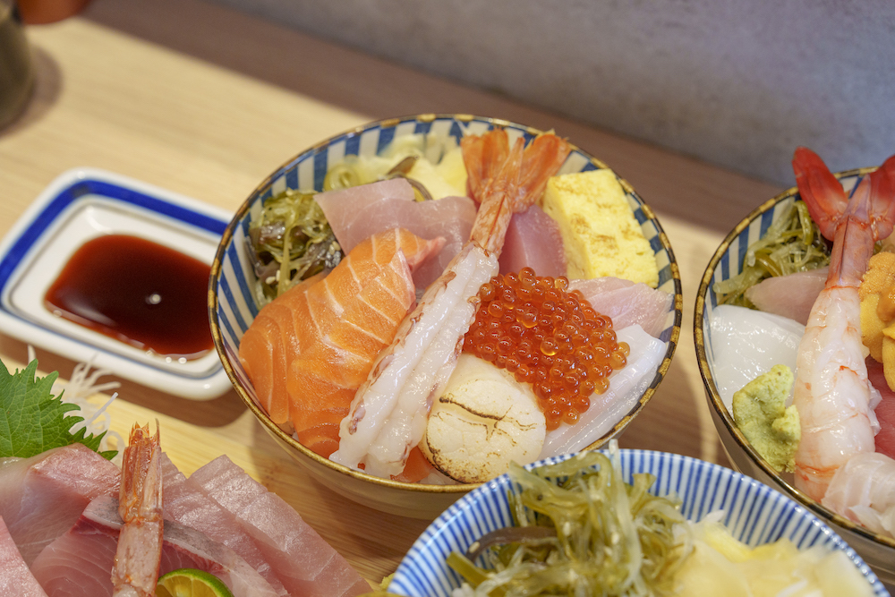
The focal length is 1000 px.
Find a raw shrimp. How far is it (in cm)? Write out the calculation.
Position in the image: (443, 306)
Edge pixels: (362, 467), (545, 134)
Size in pixels = sqrt((545 - 362)^2 + (467 - 134)^2) = 380 px
Actual size: about 11.5 cm
Distance from the camera = focal length * actual size / size in pixels = 1000 * 11.5 / 380 = 30.3 cm
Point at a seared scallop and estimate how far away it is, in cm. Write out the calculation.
Position in the image: (482, 423)
Edge pixels: (443, 473), (516, 381)
Size in pixels = sqrt((516 - 443)^2 + (473 - 381)^2) = 117 px
Actual size: about 3.4 cm
Distance from the camera = focal length * actual size / size in pixels = 1000 * 3.4 / 117 = 29.1 cm
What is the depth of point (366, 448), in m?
0.290
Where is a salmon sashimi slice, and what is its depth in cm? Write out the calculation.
Position in the image: (332, 334)
Edge pixels: (271, 418), (409, 232)
Size in pixels = sqrt((409 - 271)^2 + (418 - 232)^2) = 232 px
Actual size: about 7.3 cm
Distance from the camera = focal length * actual size / size in pixels = 1000 * 7.3 / 232 = 31.5 cm
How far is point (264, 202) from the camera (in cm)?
35.1
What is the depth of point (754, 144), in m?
0.424
